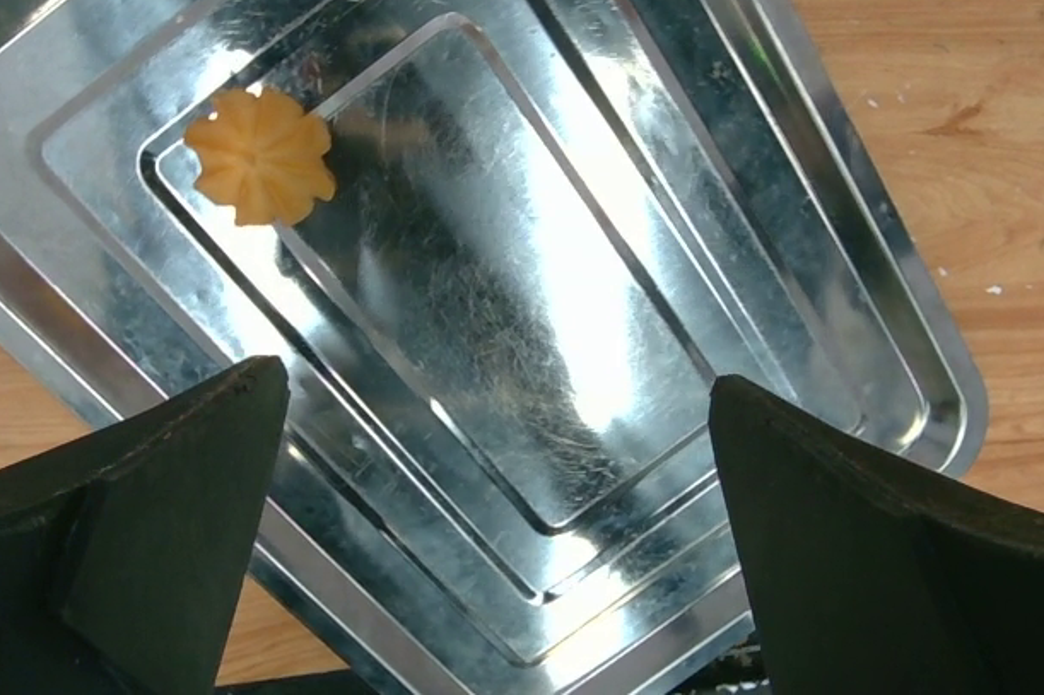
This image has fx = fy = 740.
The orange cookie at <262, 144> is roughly 3.6 cm across.
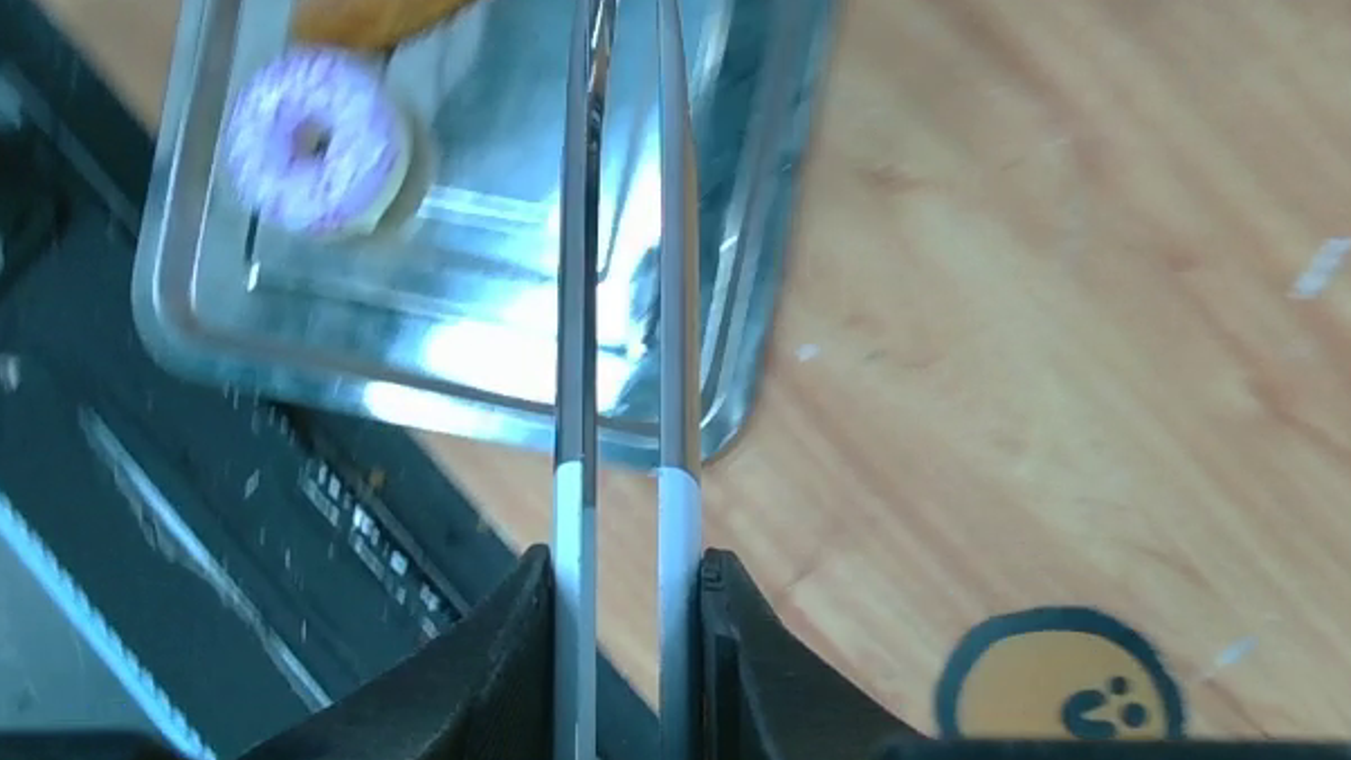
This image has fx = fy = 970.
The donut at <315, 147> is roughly 7.2 cm across.
